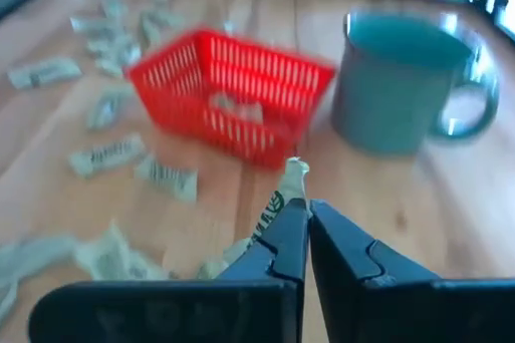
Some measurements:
Operator: What would you say the width of the teal mug is?
A. 20.5 cm
B. 12.8 cm
Robot: B.
Operator: Report the depth value at the teal mug.
A. 16.9 cm
B. 9.1 cm
C. 57.8 cm
D. 31.2 cm
Robot: D.
